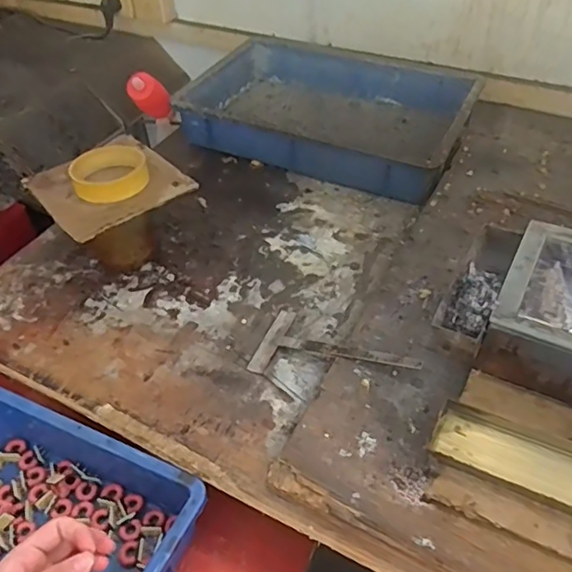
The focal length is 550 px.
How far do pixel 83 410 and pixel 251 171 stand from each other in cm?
45.4

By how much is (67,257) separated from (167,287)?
157 millimetres

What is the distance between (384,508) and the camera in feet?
1.532

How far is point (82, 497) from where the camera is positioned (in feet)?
1.902

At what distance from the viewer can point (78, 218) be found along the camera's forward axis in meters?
0.620

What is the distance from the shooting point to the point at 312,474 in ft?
1.610

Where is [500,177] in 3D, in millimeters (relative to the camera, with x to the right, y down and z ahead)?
(308, -155, 795)

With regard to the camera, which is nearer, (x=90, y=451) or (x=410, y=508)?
(x=410, y=508)

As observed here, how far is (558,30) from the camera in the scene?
0.873m

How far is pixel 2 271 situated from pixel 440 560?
61.6 cm

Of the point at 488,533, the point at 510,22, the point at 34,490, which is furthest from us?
the point at 510,22

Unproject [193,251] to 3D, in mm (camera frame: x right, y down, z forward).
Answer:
(-124, -46, 745)

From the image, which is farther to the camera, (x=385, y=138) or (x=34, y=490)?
(x=385, y=138)

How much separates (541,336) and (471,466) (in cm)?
12.7

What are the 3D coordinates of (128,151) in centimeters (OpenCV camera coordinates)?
(-19.1, -16.3, 67.3)

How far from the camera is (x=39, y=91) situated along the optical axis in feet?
3.606

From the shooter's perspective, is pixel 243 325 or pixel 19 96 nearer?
pixel 243 325

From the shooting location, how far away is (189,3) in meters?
1.192

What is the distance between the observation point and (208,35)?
48.35 inches

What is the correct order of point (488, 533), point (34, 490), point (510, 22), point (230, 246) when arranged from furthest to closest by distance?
point (510, 22)
point (230, 246)
point (34, 490)
point (488, 533)

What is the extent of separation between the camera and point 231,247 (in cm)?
74.7

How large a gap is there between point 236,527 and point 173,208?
17.38 inches

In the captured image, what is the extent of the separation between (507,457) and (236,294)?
1.157 ft
